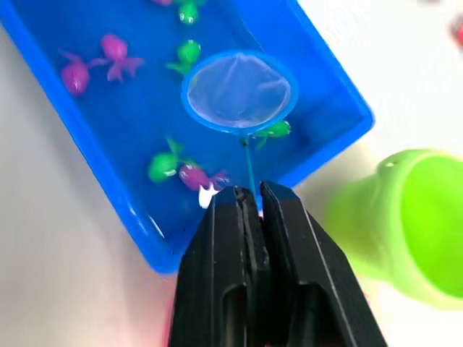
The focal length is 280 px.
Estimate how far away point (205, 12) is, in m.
0.268
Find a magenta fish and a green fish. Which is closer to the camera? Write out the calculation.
Magenta fish: pixel (195, 178), depth: about 21.3 cm
Green fish: pixel (189, 52), depth: about 24.1 cm
Compare the depths: 21.3 < 24.1
Closer to the camera: magenta fish
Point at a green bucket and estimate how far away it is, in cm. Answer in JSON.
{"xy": [394, 220], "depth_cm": 18.0}
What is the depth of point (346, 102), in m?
0.233
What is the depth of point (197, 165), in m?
0.222
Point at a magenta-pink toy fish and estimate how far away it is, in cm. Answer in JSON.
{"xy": [114, 47], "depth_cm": 21.9}
